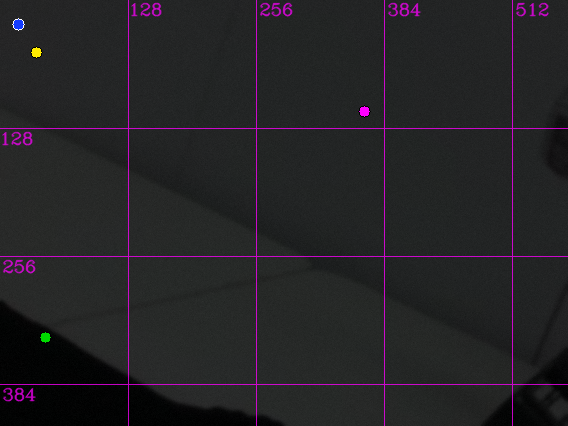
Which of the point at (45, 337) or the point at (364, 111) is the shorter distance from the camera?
the point at (45, 337)

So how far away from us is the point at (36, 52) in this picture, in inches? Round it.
42 inches

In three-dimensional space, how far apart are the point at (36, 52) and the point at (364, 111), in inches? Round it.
14 inches

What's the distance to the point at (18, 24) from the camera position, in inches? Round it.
42 inches

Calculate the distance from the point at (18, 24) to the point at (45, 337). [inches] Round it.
22 inches

